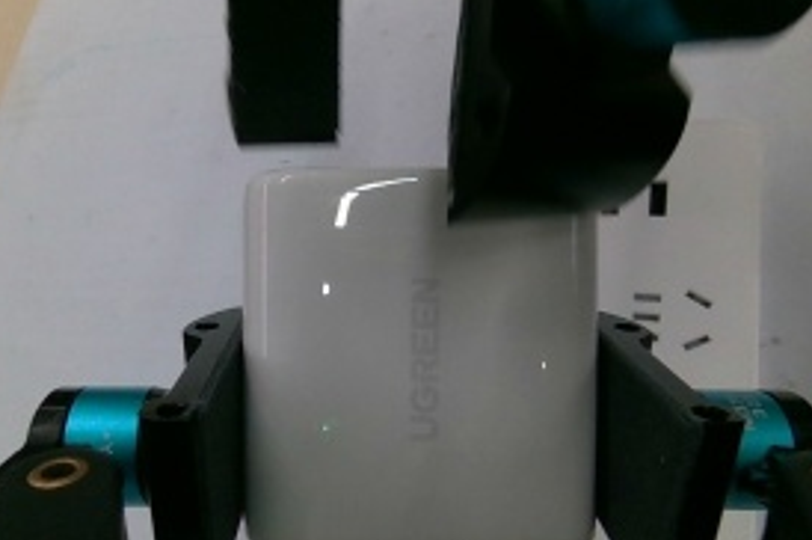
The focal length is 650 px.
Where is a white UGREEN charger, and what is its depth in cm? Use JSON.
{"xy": [419, 315], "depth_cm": 7.6}
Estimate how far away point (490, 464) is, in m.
0.08
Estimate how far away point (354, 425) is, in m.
0.08
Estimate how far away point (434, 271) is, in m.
0.08
